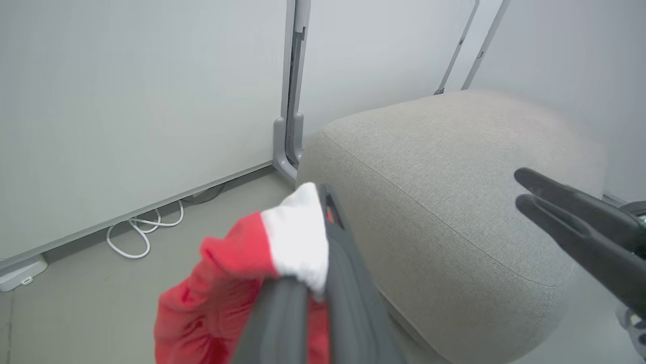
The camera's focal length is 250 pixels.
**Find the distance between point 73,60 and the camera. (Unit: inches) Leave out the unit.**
16

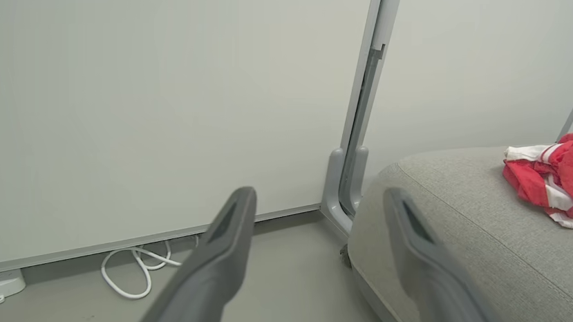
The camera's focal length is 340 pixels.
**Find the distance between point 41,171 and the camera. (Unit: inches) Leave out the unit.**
23

